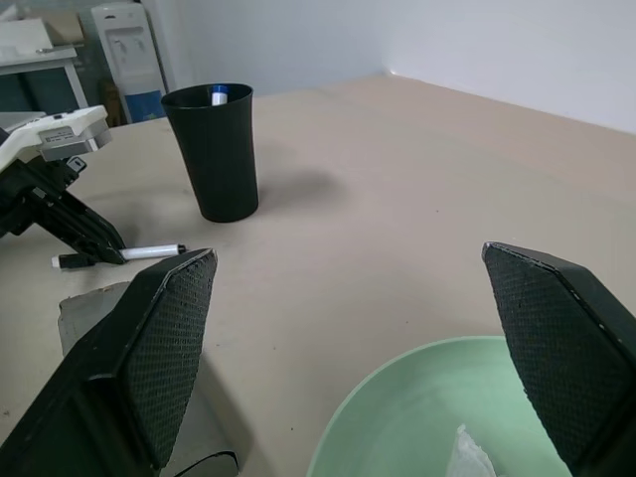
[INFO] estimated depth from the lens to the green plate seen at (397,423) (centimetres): 18
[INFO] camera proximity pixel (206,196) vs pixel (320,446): pixel (320,446)
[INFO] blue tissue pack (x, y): not in frame
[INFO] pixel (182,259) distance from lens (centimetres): 9
